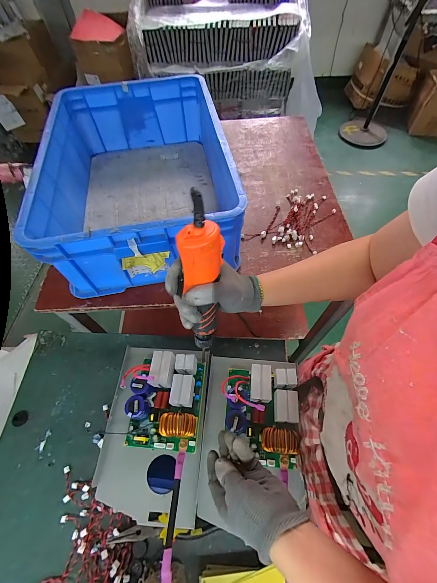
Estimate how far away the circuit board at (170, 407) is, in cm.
44.8
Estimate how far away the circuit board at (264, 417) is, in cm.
43.4
